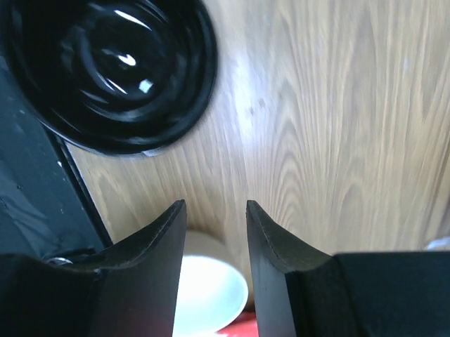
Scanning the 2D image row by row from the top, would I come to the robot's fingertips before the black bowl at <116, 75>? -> no
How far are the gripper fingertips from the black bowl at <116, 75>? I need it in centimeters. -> approx 12cm
